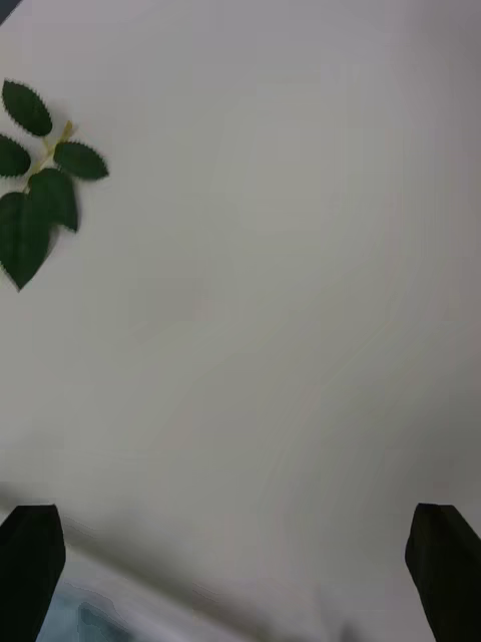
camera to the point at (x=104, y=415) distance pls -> 30.0 centimeters
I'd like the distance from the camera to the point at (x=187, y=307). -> 30.8 centimeters
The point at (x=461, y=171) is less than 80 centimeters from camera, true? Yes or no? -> yes
